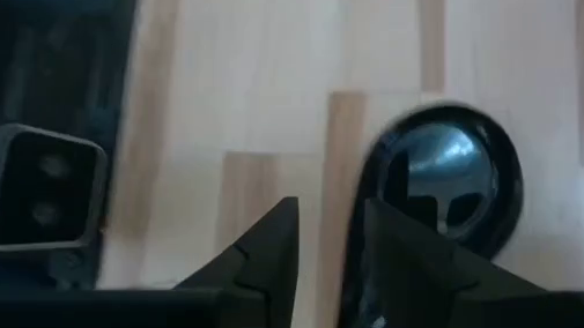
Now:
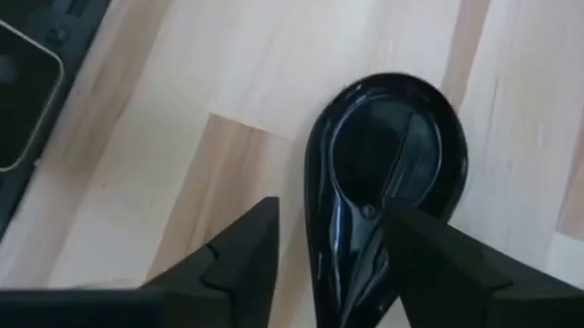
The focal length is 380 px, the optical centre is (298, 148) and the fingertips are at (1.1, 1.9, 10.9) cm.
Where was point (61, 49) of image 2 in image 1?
[100, 137]
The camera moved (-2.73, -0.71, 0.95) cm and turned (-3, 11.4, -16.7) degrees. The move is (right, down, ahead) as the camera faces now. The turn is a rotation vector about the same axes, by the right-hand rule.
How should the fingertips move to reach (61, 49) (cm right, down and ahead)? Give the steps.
Same point in image 1: (100, 137)
Lens distortion: small
With the camera's turn undone = (100, 137) rotated by (3, -11.4, 16.7) degrees = (7, 38)
Disparity in x = 7 − 61 = -54 px
Pixels from centre = 7 − 298 = -291 px
Depth = (focal length × move right − pixels from centre × move ahead) / disparity = (380 × (-2.73) − (-291) × 0.95) / (-54) = (-1037.4 − (-276.45)) / (-54) = -760.95 / (-54) = 14.1 cm
Right of the camera = (x − centre x) × depth / focal length = (61 − 298) × 14.1 / 380 = -8.8 cm
Down from the camera = (y − centre y) × depth / focal length = (49 − 148) × 14.1 / 380 = -3.7 cm
From the fingertips = (right, down, depth) − fingertips = (-8.8, -3.7, 14.1) − (1.1, 1.9, 10.9) = (-9.9, -5.6, 3.2) cm
If I closed now, would that point be between the fingertips? no
